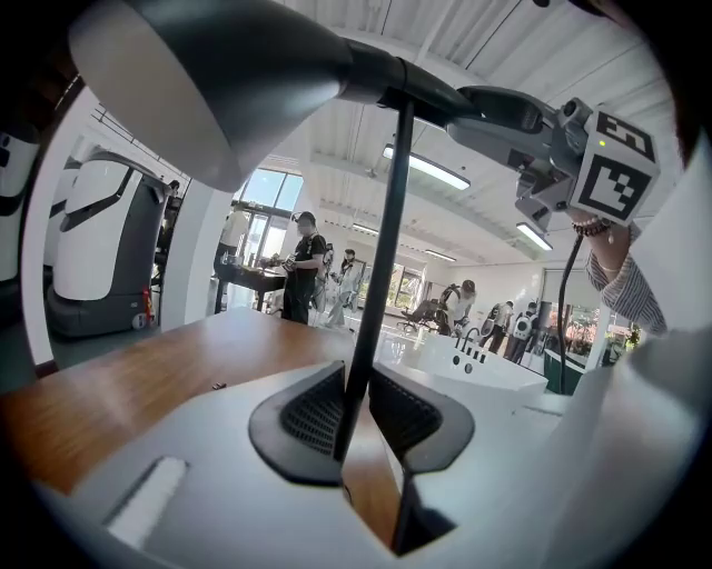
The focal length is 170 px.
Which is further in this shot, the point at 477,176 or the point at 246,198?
the point at 246,198

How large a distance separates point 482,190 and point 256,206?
7617mm

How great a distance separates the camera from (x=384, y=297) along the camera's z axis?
3.79 inches

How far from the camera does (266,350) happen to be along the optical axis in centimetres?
49.8

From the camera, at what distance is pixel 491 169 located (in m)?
1.666

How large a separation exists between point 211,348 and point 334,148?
9.671 feet

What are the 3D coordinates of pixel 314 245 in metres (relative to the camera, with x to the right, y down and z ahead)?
(-0.458, -0.410, 1.808)

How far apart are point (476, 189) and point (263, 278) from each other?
128.28 inches

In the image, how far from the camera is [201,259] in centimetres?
84.3

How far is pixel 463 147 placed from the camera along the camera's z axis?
60.55 inches

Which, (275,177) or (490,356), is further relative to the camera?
(275,177)

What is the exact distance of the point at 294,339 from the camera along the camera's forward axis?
66.8cm

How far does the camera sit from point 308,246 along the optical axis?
1.829 m

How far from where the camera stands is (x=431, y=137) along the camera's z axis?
5.189 feet

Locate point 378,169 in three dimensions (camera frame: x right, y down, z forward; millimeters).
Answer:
(391, -1901, 2509)

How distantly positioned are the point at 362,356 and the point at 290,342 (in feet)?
2.063

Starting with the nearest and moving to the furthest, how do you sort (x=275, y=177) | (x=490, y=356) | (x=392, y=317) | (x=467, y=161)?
(x=490, y=356) → (x=467, y=161) → (x=392, y=317) → (x=275, y=177)

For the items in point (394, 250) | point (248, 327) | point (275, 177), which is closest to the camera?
point (394, 250)

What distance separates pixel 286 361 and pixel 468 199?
11.438 ft

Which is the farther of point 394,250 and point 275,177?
point 275,177

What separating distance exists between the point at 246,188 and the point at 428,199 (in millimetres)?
7479

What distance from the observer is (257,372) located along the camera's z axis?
0.366 metres

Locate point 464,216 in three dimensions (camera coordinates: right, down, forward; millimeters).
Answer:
(2093, -1269, 2782)
